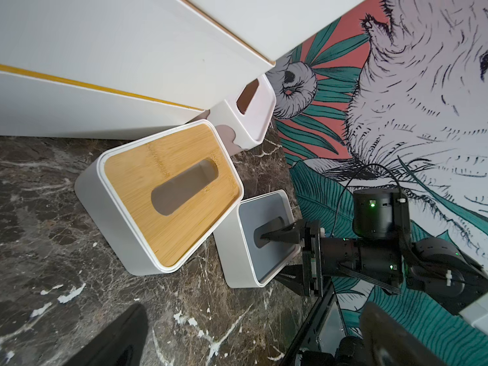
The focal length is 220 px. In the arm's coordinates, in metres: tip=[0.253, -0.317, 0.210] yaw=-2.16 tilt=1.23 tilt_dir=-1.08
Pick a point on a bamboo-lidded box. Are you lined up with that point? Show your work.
Bamboo-lidded box: at (160, 189)
Going straight down, the gripper lands at: (79, 317)
Error right in the image ≈ 0.016 m
Error up in the image ≈ 0.109 m
Image right, in the arm's axes = (cos(yaw), sin(yaw)) = (cos(-2.16), sin(-2.16)) = (-0.556, -0.831)
Image up, in the arm's axes = (-sin(yaw), cos(yaw)) = (0.831, -0.556)
Move = error right × image right + error up × image up = 0.016 × (-0.556, -0.831) + 0.109 × (0.831, -0.556) = (0.082, -0.074) m
Target = tip + move = (0.253, -0.317) + (0.082, -0.074) = (0.335, -0.391) m
Length of the move = √(0.082² + (-0.074)²) = 0.110 m
Lined up (within 0.02 m)? 0.110 ≥ 0.02, so no
